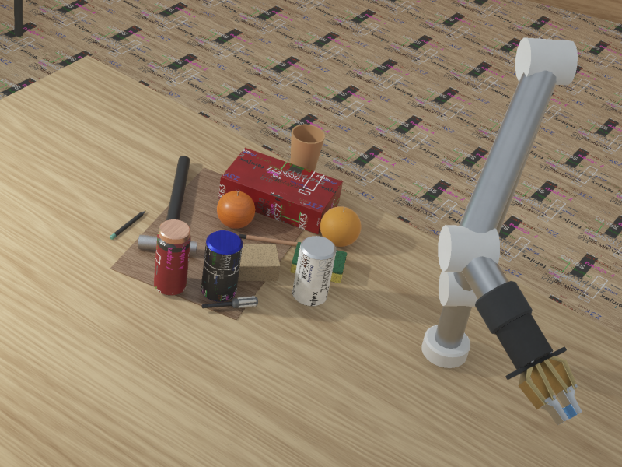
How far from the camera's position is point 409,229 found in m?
2.410

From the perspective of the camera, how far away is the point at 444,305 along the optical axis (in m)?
2.031

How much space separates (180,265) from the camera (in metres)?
2.110

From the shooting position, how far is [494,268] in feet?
5.277

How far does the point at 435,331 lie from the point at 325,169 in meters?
1.577

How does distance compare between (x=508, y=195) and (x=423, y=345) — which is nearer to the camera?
(x=508, y=195)

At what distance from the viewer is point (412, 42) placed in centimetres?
435.0

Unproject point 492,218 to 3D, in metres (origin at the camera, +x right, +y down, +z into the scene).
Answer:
(0.251, -0.021, 1.627)

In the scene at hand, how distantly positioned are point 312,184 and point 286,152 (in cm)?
132.3

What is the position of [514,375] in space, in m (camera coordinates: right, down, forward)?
(0.270, 0.189, 1.564)

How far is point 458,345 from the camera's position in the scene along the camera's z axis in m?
2.105

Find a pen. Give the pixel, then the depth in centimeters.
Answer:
(268, 240), 230.8 centimeters

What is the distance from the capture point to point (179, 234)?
81.78 inches

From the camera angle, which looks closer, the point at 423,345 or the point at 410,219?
the point at 423,345

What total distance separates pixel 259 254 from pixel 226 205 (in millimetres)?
132

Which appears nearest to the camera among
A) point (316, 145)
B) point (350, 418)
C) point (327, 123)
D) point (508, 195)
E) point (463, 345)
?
point (508, 195)

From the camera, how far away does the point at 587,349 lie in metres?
2.203

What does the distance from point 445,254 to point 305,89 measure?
2435mm
